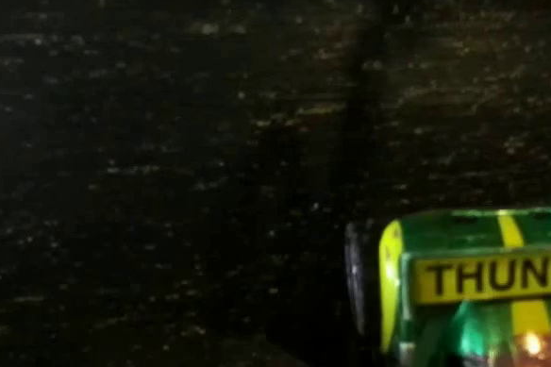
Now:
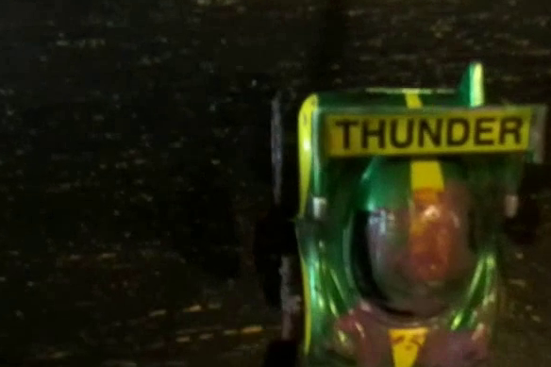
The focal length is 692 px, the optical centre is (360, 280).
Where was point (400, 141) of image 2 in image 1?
[500, 283]
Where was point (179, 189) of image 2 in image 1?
[234, 320]
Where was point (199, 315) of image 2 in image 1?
out of view
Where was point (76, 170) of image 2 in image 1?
[124, 303]
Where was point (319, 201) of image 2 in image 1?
[406, 345]
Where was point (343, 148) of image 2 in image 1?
[436, 294]
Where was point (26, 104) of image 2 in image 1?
[72, 235]
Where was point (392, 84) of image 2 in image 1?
[462, 203]
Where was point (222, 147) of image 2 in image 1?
[281, 275]
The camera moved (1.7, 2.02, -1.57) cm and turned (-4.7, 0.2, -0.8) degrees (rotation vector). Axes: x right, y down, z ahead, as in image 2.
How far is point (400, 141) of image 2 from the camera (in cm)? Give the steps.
Same point in image 1: (500, 283)
Lens distortion: small
Corrected for the turn = (500, 283) rotated by (4.7, -0.2, 0.8) degrees = (498, 228)
Disparity in x = 498 − 400 = 98 px
Pixels from centre = 498 − 360 = 138 px
Depth = (focal length × move right − pixels from centre × move ahead) / disparity = (692 × 1.7 − 138 × (-1.57)) / 98 = (1176.4 − (-216.66)) / 98 = 1393.06 / 98 = 14.2 cm
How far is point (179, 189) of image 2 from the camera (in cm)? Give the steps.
Same point in image 1: (234, 320)
Lens distortion: small
Corrected for the turn = (234, 320) rotated by (4.7, -0.2, 0.8) degrees = (232, 261)
Disparity in y = 261 − 189 = 72 px
Pixels from centre = 261 − 280 = -19 px
Depth = (focal length × move down − pixels from centre × move ahead) / disparity = (692 × 2.02 − (-19) × (-1.57)) / 72 = (1397.84 − 29.83) / 72 = 1368.01 / 72 = 19.0 cm
